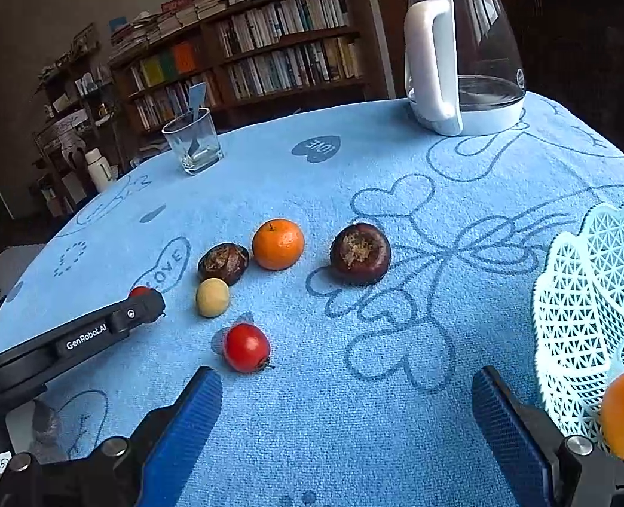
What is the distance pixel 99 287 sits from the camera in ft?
1.09

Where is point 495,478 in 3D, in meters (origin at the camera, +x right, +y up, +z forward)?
(0.080, -0.100, 0.126)

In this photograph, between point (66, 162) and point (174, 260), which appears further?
point (66, 162)

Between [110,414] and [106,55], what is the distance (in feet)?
9.21

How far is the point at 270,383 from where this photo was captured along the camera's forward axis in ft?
0.67

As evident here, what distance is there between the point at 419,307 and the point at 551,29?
1312mm

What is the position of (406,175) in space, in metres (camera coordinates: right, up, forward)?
(0.087, 0.074, 0.332)

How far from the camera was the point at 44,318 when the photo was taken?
317 mm

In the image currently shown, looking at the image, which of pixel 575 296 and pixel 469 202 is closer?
pixel 575 296

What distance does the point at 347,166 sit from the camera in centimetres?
37.9

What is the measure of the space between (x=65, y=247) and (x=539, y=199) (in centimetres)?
56.0

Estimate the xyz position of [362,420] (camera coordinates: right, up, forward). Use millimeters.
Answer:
(24, -84, 170)

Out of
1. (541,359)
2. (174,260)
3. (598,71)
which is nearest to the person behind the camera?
(541,359)

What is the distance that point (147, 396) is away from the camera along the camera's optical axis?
0.711 feet

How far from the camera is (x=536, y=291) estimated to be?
13.4 cm

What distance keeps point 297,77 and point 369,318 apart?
1.78 metres

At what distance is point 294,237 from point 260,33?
177.4 centimetres

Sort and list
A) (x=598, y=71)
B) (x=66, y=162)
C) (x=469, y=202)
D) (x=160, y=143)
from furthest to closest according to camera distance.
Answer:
(x=160, y=143)
(x=66, y=162)
(x=598, y=71)
(x=469, y=202)

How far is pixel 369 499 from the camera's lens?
0.450 feet

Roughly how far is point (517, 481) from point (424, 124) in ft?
1.40

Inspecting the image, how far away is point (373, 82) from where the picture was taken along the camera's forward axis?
1.64 metres

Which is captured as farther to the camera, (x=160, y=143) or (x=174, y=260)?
(x=160, y=143)

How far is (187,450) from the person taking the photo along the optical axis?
88mm
